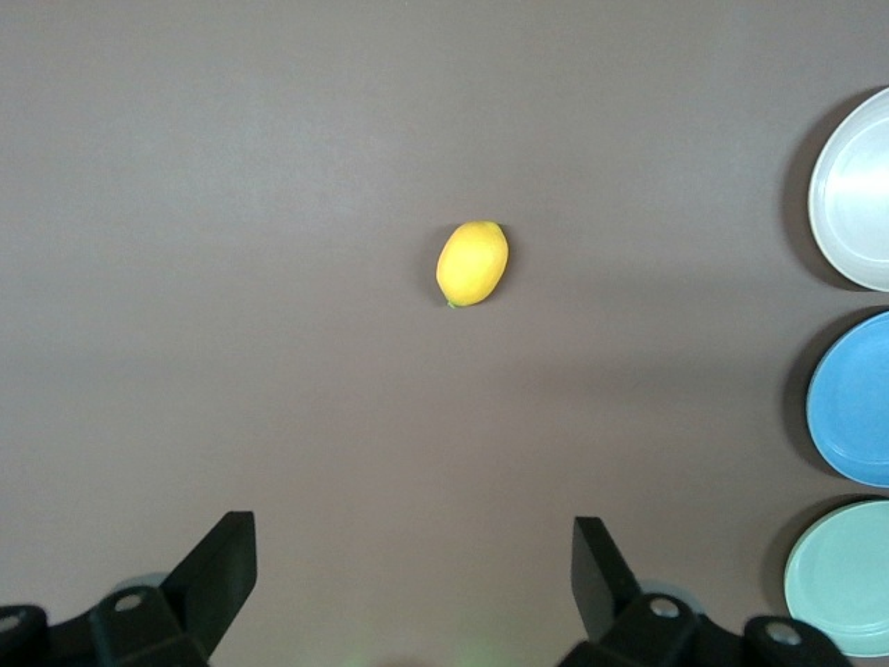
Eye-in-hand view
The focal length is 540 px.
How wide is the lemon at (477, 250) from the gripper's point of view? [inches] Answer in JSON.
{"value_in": 2.5}

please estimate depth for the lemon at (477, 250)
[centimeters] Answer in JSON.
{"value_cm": 50.3}

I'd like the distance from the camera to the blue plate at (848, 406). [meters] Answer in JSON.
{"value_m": 0.566}

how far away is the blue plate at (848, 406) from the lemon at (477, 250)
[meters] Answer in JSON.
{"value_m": 0.430}

